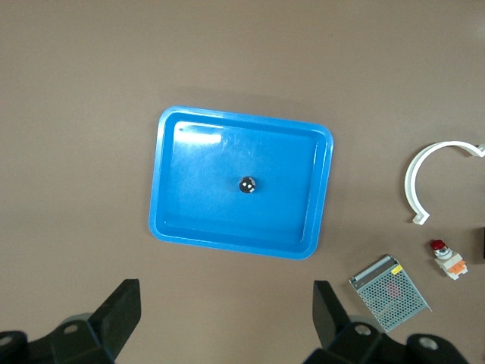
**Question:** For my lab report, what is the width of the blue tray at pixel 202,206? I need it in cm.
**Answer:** 33.4 centimeters or so.

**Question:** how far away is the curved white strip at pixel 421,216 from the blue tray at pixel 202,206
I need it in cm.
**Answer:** I'd say 43.7 centimeters.

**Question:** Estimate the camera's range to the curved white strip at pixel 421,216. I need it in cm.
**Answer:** About 57.7 centimeters.

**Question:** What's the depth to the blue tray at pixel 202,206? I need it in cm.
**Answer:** 60.1 centimeters or so.

